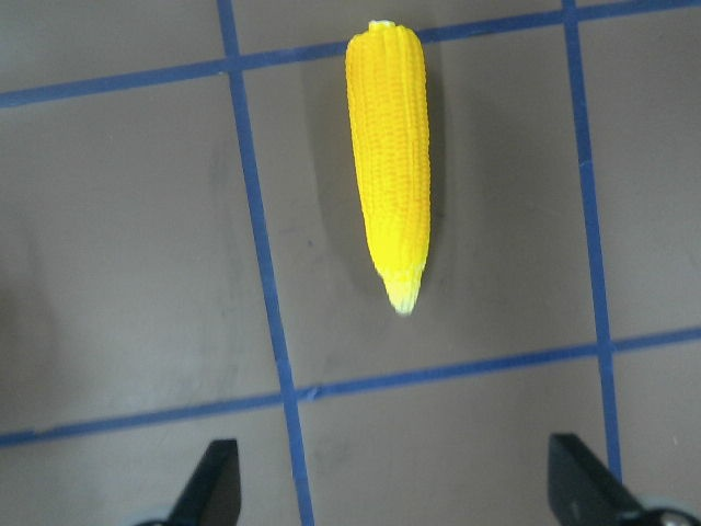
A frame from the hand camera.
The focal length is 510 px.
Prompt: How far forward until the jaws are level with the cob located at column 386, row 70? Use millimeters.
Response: 170 millimetres.

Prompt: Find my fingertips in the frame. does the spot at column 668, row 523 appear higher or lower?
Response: Lower.

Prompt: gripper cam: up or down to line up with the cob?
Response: Up.

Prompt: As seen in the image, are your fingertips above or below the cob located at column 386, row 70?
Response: Below.

